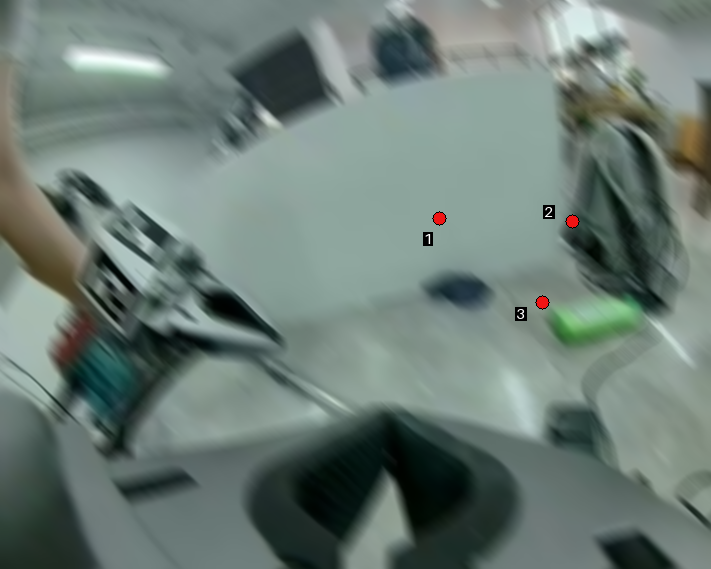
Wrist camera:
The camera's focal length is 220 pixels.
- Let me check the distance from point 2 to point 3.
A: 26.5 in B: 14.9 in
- B
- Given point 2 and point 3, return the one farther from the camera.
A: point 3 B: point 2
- B
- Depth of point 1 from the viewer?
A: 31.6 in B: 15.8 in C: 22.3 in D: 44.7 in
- C
